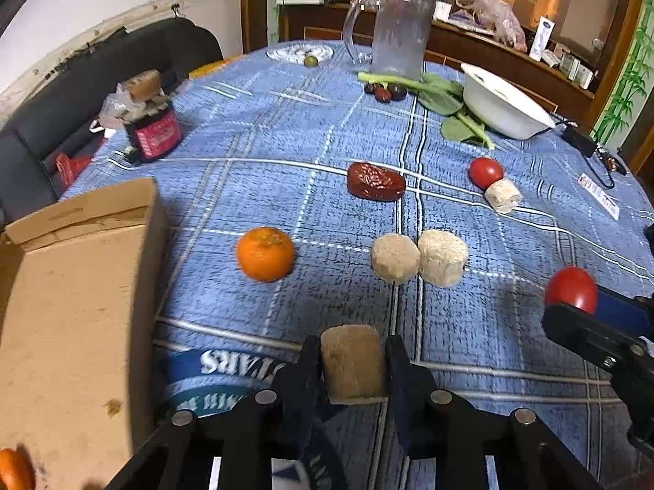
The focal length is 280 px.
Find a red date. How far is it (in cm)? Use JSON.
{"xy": [376, 182], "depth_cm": 19.1}
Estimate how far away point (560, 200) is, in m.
0.243
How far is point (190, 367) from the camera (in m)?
0.128
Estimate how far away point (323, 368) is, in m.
0.105
